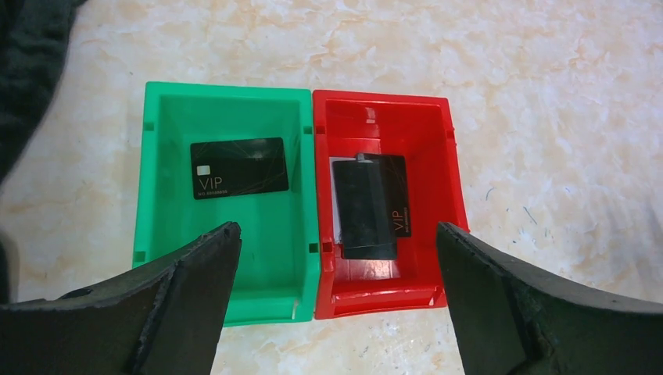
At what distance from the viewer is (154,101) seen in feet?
0.776

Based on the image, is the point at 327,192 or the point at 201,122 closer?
the point at 327,192

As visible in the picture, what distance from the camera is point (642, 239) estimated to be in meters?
0.402

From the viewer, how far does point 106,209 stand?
0.285 meters

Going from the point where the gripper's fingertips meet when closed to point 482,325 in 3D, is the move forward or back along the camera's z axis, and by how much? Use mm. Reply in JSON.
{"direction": "back", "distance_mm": 48}

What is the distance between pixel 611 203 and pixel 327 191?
37.4 cm

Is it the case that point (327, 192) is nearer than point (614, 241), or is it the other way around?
point (327, 192)

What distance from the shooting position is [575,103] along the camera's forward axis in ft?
1.411

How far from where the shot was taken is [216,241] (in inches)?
4.79

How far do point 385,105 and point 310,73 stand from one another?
117mm

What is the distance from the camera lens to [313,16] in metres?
0.374

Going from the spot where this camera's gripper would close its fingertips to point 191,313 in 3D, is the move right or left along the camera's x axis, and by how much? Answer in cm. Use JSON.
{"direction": "left", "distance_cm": 4.4}

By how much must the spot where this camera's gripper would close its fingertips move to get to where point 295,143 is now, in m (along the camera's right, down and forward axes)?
(-0.033, -0.055, 0.125)

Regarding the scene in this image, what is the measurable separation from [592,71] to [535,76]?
0.097 m

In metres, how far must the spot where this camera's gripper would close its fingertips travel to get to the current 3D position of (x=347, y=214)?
0.172

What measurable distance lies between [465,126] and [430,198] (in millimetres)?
127

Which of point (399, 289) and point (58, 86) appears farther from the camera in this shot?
point (58, 86)

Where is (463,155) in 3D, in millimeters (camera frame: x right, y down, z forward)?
(140, -35, 374)

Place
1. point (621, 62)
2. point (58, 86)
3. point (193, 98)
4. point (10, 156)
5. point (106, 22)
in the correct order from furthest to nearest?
1. point (621, 62)
2. point (106, 22)
3. point (58, 86)
4. point (10, 156)
5. point (193, 98)

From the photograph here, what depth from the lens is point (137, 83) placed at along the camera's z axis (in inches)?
12.41

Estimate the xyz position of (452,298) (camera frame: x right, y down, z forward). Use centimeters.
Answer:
(4.4, 4.2, 12.8)

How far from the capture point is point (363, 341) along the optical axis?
0.305m

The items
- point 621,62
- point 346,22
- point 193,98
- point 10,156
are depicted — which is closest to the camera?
point 193,98

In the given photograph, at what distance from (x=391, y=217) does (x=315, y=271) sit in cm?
12.1

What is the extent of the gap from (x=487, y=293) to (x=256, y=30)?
0.349m

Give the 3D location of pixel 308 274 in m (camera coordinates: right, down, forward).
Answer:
(-0.020, 0.060, 0.235)

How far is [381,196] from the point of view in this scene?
13.07 inches
